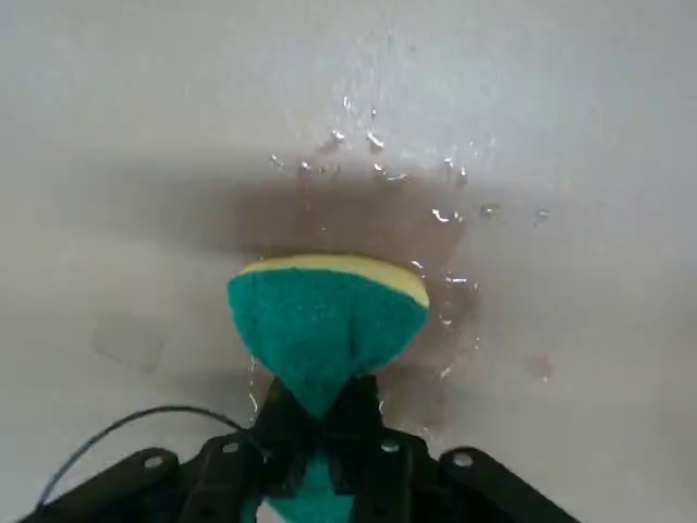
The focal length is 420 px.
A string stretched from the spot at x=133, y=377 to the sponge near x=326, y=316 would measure 0.104 metres.
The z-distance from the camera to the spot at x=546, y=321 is 0.164 metres.
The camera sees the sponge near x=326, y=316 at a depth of 0.130 metres.
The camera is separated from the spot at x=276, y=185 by 0.156 metres.
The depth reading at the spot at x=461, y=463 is 0.095 metres.
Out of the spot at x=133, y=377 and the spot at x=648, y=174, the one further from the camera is the spot at x=133, y=377.
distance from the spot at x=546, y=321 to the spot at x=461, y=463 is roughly 0.089 metres
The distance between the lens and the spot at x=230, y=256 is 0.163 metres.
